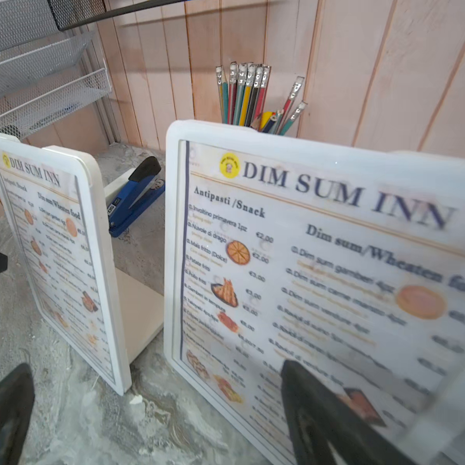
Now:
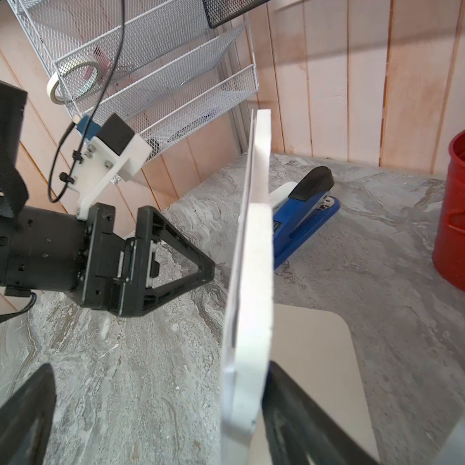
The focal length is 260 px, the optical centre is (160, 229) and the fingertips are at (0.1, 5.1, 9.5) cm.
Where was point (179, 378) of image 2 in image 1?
[36, 329]
